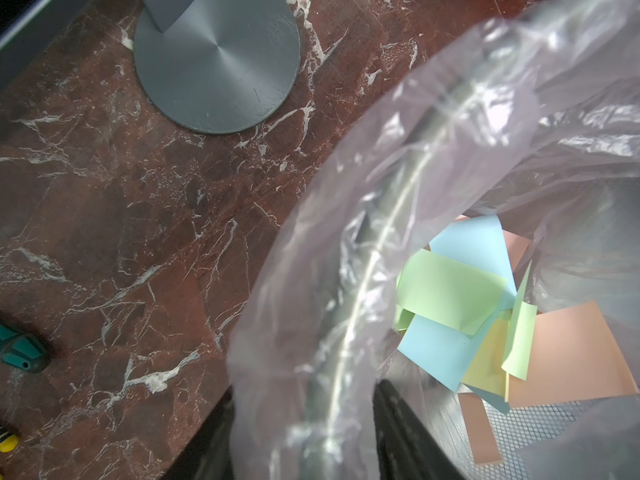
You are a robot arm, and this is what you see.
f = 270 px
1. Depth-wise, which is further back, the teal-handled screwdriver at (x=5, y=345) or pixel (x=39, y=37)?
teal-handled screwdriver at (x=5, y=345)
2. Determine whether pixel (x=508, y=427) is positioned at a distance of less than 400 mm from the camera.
yes
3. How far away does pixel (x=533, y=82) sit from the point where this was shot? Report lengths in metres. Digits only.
0.062
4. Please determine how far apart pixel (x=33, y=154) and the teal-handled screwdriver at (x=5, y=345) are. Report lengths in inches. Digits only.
7.9
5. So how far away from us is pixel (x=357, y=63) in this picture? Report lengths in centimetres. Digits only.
34.4
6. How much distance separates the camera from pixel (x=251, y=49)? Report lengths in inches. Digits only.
12.6
